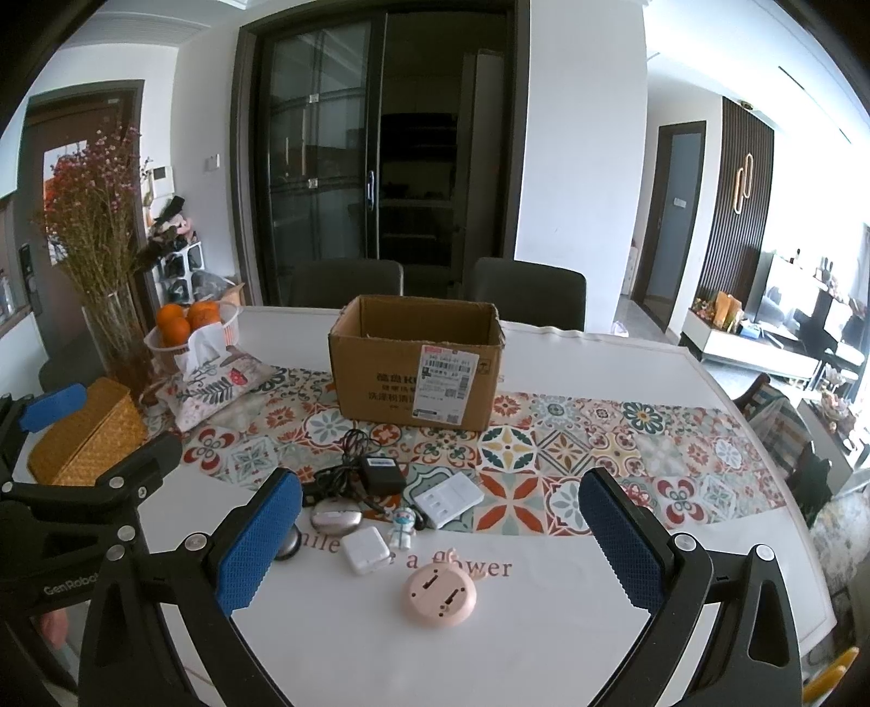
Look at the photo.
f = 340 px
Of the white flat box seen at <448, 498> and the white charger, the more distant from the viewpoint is the white flat box.
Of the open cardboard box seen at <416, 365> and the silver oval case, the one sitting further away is the open cardboard box.
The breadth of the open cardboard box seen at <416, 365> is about 23.3 cm.
